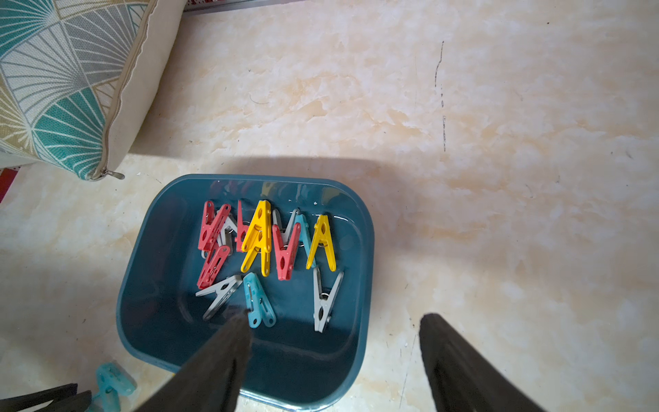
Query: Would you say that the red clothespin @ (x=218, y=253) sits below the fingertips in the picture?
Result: no
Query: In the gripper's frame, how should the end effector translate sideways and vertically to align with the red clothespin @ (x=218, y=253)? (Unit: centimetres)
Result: 13cm left; 8cm down
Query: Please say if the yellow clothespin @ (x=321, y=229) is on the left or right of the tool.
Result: left
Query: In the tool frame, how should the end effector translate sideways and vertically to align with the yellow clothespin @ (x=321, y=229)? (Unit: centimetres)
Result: 1cm left; 5cm down
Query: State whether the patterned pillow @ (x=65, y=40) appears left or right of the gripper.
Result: left
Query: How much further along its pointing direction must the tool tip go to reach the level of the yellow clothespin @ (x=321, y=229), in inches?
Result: 6in
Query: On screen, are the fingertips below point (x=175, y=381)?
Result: no
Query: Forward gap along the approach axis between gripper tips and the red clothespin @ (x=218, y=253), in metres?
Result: 0.15m
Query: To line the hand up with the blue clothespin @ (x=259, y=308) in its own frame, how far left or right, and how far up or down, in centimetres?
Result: 7cm left; 11cm down
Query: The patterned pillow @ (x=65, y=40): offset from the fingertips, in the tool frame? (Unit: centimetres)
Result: 30cm left; 12cm up; 24cm forward
